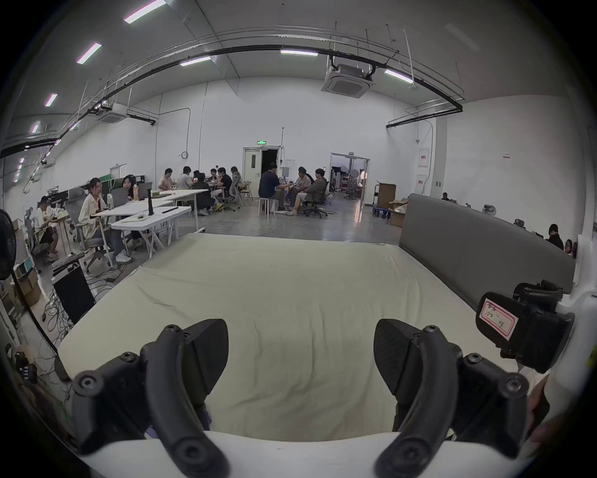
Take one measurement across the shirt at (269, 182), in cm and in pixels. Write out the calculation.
Real span ≈ 61.2 cm
Endpoints: (267, 198), (271, 171)
Span in the image = sqrt((271 - 267)^2 + (198 - 171)^2) = 27 px
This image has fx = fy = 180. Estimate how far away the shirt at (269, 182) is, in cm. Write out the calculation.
Distance from the camera = focal length * real span / span in the image = 180 * 61.2 / 27 = 408.0 cm
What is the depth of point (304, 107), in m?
5.729
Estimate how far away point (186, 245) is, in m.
1.185
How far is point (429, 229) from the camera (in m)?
1.090
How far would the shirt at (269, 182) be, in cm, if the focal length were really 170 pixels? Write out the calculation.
Distance from the camera = focal length * real span / span in the image = 170 * 61.2 / 27 = 385.3 cm
